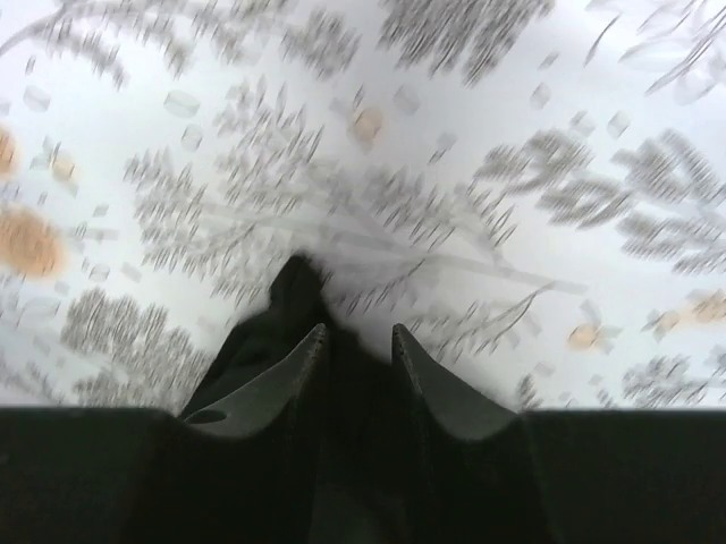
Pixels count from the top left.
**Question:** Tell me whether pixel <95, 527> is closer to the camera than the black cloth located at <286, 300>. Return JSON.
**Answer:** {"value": true}

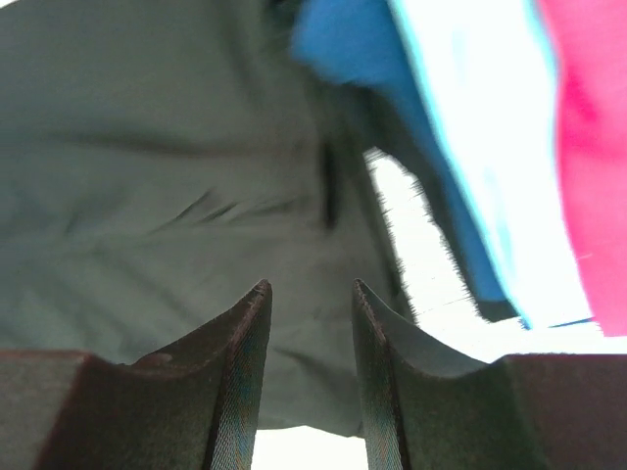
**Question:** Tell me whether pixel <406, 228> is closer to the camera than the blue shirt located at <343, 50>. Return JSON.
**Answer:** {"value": false}

